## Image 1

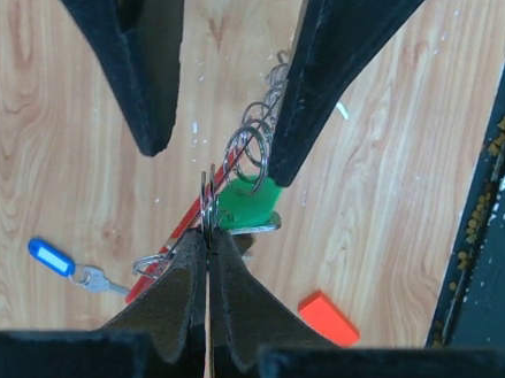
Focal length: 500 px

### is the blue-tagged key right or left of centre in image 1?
left

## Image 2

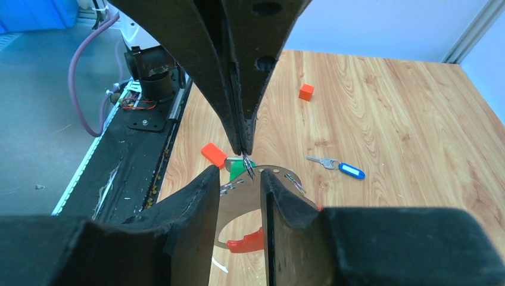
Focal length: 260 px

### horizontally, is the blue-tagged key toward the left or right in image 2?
right

